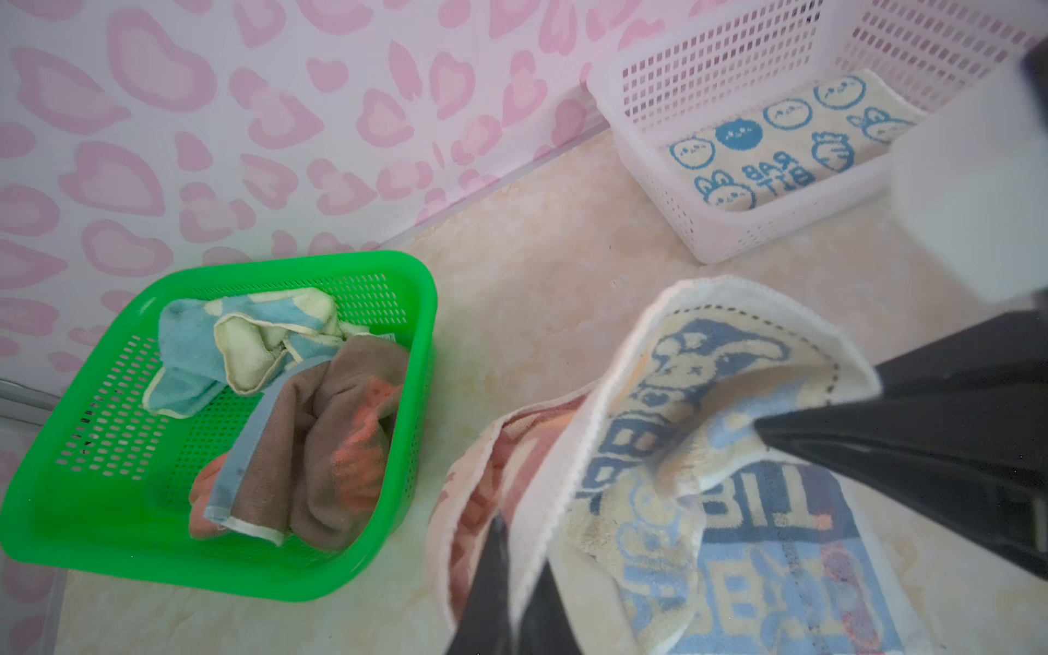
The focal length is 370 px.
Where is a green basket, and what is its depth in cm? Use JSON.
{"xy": [96, 508], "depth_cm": 34.8}
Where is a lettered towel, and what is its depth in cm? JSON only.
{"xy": [726, 356], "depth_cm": 15.2}
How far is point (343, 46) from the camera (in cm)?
36.2
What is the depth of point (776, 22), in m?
0.424
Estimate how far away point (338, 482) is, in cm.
28.8
